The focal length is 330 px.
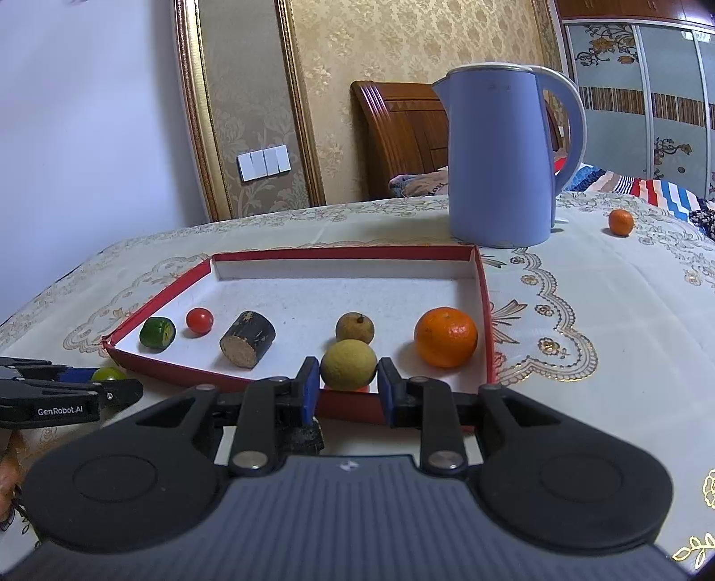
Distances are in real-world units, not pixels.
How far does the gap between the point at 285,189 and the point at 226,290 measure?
79.9 cm

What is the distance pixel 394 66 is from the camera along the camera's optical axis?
4.072ft

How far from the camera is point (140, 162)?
2.883ft

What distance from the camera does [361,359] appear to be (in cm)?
14.0

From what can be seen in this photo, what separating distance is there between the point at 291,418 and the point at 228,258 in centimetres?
33.9

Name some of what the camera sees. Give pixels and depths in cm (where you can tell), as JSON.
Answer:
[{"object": "red tray", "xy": [480, 287]}, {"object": "yellowish longan", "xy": [348, 364], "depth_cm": 13.8}]

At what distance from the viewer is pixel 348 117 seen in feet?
3.93

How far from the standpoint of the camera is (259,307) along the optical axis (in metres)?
0.34

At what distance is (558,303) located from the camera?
0.852 feet

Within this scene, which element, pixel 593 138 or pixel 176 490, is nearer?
pixel 176 490

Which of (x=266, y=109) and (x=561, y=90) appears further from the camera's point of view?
(x=266, y=109)

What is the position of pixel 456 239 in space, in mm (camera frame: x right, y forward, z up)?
(148, 434, 60)

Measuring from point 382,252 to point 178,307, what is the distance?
23.7 centimetres

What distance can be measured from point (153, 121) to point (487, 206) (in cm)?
103.0

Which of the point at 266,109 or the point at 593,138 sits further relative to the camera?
the point at 593,138

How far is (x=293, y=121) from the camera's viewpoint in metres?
1.05

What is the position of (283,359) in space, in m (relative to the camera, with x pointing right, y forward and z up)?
(-0.051, 0.254, -0.060)

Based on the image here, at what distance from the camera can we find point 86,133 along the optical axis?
72.9 cm
